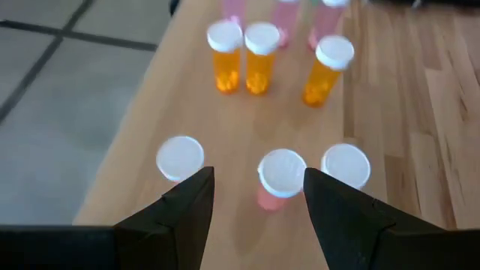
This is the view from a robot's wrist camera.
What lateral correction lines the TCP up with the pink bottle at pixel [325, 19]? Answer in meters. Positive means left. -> -0.067
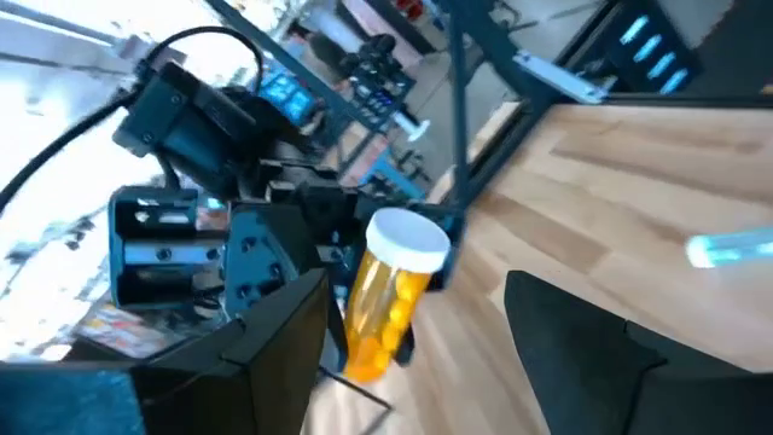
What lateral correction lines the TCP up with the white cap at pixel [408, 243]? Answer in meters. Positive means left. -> 0.003
